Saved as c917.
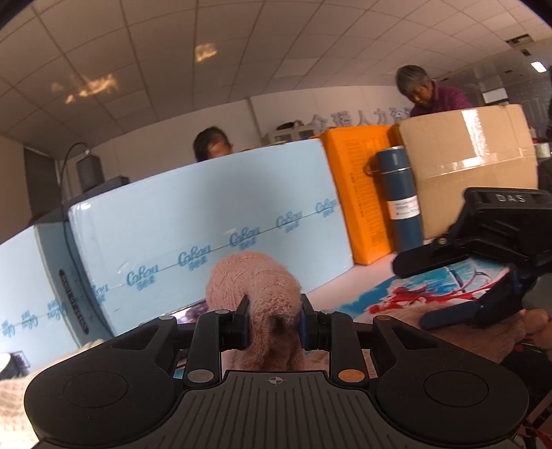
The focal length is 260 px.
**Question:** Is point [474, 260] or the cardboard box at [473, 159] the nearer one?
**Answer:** point [474, 260]

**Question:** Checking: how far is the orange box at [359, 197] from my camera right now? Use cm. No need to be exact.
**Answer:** 49 cm

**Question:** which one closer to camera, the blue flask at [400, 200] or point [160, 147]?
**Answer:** the blue flask at [400, 200]

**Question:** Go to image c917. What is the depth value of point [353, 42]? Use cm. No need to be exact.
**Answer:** 261 cm

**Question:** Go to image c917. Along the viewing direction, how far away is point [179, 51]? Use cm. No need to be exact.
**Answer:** 198 cm

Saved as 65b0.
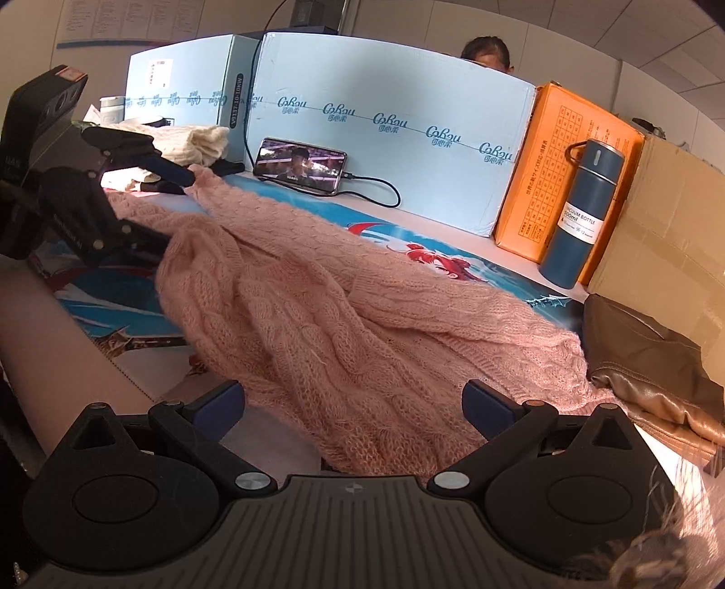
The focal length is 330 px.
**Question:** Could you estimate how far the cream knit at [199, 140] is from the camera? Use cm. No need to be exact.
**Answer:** 45 cm

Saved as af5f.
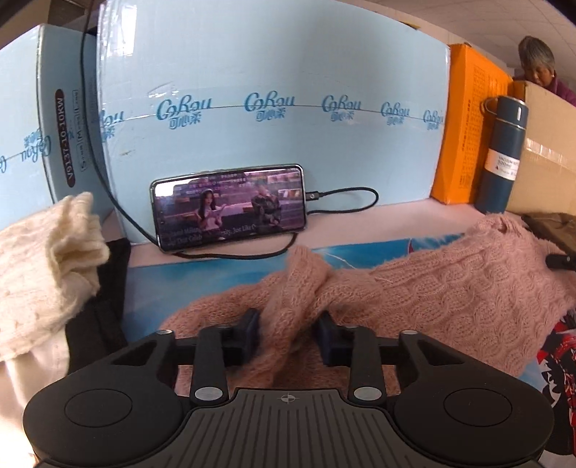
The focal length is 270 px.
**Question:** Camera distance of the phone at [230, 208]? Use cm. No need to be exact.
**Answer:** 27 cm

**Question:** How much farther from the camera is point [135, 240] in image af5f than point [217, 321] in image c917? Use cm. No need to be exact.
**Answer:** 17 cm

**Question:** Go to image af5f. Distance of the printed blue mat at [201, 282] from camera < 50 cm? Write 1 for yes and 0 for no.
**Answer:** 1

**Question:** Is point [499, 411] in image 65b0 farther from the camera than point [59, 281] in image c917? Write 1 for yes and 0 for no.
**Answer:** 0

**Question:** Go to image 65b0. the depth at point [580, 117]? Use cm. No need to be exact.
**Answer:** 37 cm

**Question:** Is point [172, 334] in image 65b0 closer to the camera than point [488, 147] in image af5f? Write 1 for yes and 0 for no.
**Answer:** 1

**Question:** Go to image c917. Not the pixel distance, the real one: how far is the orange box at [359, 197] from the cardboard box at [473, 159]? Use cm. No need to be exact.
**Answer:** 31 cm

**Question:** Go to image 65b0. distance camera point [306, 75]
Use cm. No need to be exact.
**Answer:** 47 cm

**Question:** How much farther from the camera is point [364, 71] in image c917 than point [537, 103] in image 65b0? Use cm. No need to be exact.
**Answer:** 327 cm

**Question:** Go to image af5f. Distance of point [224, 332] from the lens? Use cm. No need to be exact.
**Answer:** 10 cm

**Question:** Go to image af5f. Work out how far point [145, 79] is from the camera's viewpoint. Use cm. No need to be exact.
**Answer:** 20 cm

